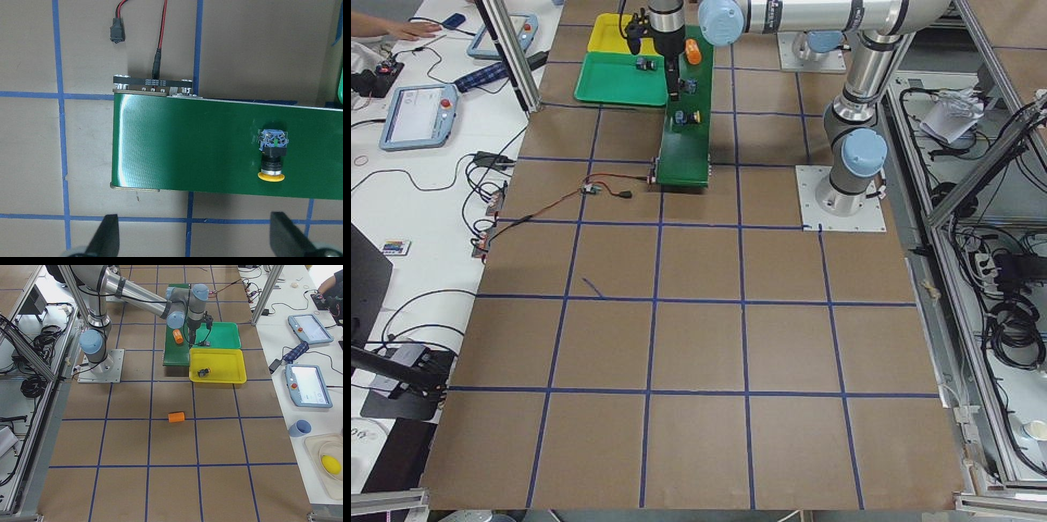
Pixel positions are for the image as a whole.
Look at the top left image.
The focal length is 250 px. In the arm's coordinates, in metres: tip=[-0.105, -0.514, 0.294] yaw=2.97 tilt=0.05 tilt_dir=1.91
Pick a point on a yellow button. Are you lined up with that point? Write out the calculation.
Yellow button: pixel (272, 155)
Where the gripper would land: (178, 142)
Error right in the picture: about 0.142 m
Error up in the picture: about -0.019 m
Picture right, in the arm's axes = (cos(yaw), sin(yaw)) = (cos(2.97), sin(2.97)) = (-0.985, 0.171)
Picture up, in the arm's axes = (-sin(yaw), cos(yaw)) = (-0.171, -0.985)
Move = error right * picture right + error up * picture up = 0.142 * (-0.985, 0.171) + (-0.019) * (-0.171, -0.985) = (-0.137, 0.043) m
Goal = tip + move = (-0.105, -0.514) + (-0.137, 0.043) = (-0.242, -0.471) m
Distance to move = sqrt((-0.137)^2 + 0.043^2) = 0.144 m
Lined up (within 0.02 m)? 0.144 >= 0.02, so no
